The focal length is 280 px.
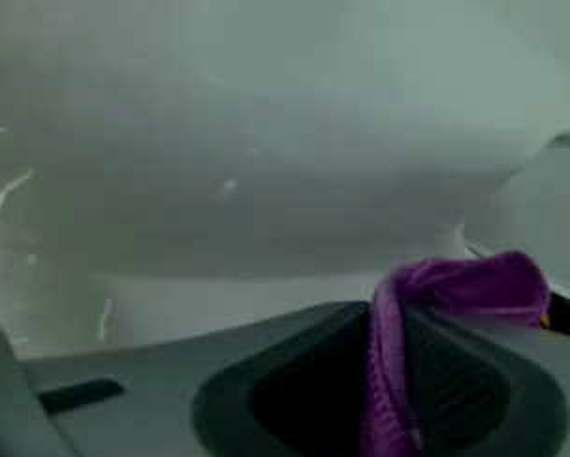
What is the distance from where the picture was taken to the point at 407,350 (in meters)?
0.097

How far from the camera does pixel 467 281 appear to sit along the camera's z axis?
9.8cm

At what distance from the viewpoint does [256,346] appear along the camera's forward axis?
0.257 ft

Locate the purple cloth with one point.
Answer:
[403,397]

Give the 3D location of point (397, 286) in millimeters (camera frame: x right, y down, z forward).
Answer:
(42, 24, 105)

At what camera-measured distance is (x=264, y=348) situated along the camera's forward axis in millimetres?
77

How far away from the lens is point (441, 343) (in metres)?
0.076

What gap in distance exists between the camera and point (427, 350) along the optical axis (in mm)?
83

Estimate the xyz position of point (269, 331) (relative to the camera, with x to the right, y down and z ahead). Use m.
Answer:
(-0.005, 0.031, 0.088)

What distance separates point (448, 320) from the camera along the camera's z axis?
8.5 cm

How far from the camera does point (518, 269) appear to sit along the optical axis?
0.296 feet
